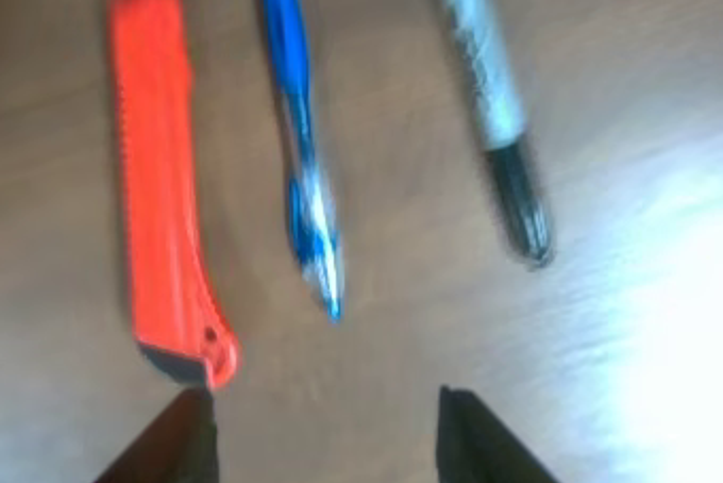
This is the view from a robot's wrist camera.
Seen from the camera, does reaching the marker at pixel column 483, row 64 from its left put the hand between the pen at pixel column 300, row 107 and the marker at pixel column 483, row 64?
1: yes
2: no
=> 1
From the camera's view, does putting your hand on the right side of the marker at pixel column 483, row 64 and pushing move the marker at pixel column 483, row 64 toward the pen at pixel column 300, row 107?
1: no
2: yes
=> 2
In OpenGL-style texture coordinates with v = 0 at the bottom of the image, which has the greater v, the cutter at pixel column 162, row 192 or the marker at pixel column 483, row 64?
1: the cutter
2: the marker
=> 2
